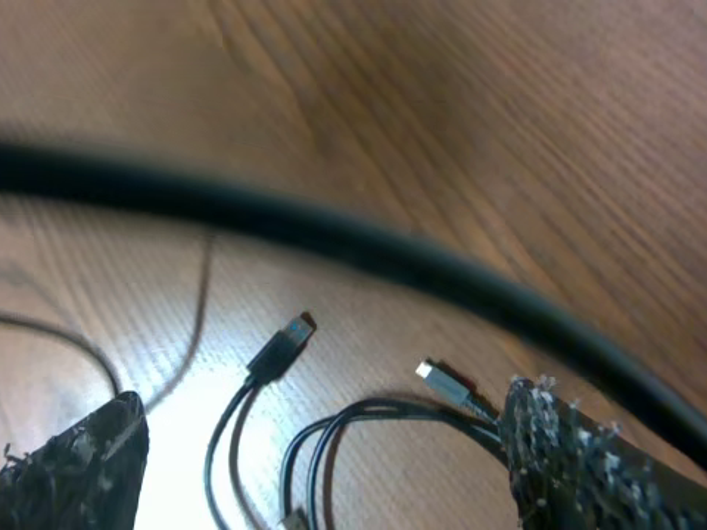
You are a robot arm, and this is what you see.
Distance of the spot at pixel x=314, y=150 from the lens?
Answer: That's 27.9 cm.
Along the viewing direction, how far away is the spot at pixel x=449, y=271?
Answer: Somewhere near 25.6 cm.
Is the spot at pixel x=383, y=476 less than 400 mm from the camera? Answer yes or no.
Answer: yes
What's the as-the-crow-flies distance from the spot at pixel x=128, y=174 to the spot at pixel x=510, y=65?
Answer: Around 23.7 cm, point to point.
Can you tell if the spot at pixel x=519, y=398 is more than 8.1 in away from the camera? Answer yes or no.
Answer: no
